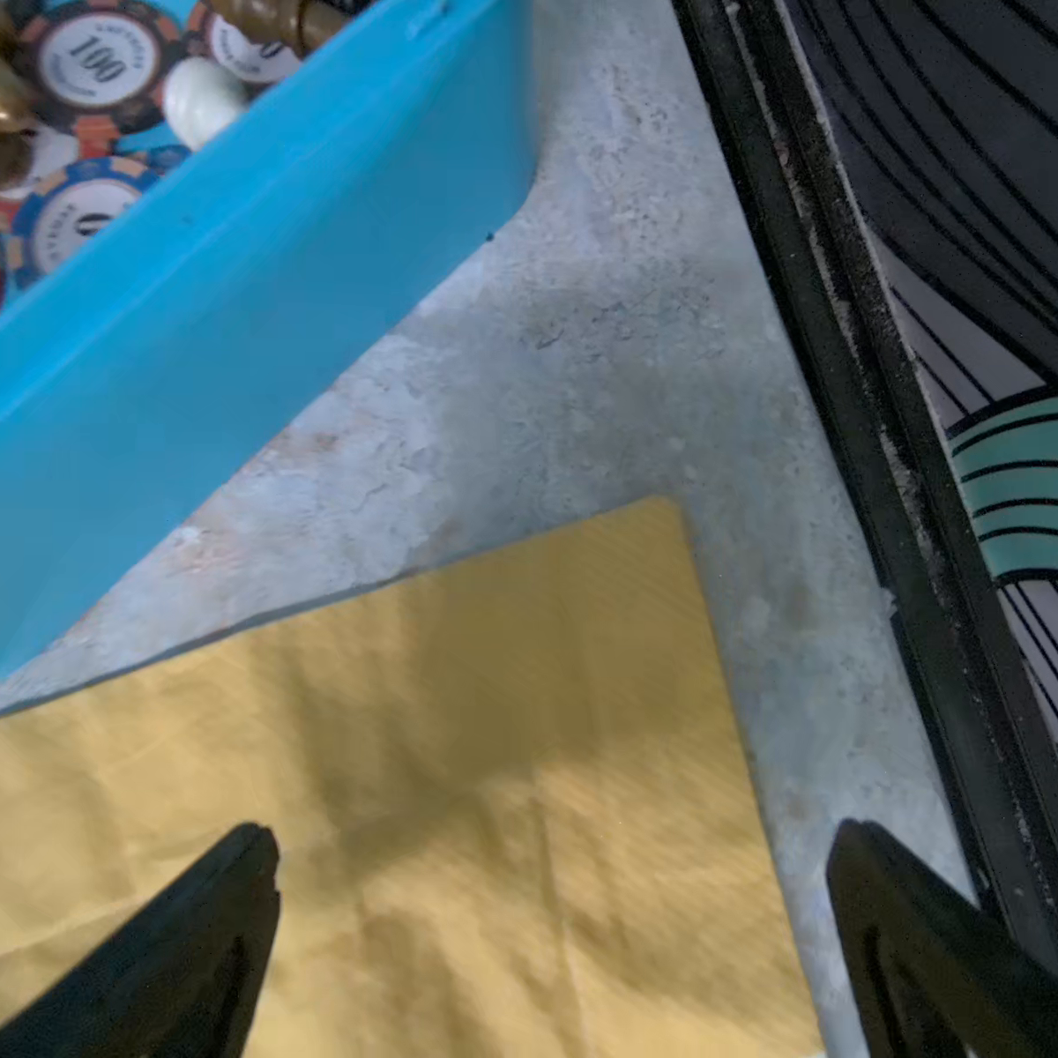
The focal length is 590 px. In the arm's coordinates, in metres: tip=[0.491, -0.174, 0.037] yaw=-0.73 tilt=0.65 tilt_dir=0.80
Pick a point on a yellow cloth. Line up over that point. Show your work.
Yellow cloth: at (475, 733)
Spot straight below the gripper: (538, 805)
Gap right in the image ≈ -0.014 m
Gap up in the image ≈ 0.014 m
Image right, in the arm's axes = (cos(yaw), sin(yaw)) = (cos(-0.73), sin(-0.73)) = (0.745, -0.667)
Image up, in the arm's axes = (-sin(yaw), cos(yaw)) = (0.667, 0.745)
Move = gap right * image right + gap up * image up = -0.014 * (0.745, -0.667) + 0.014 * (0.667, 0.745) = (-0.001, 0.020) m
New position = tip + move = (0.491, -0.174) + (-0.001, 0.020) = (0.490, -0.154) m
Length of the move = sqrt((-0.001)^2 + 0.020^2) = 0.02002 m
Lined up before the move (within 0.02 m)? 0.02002 >= 0.02, so no
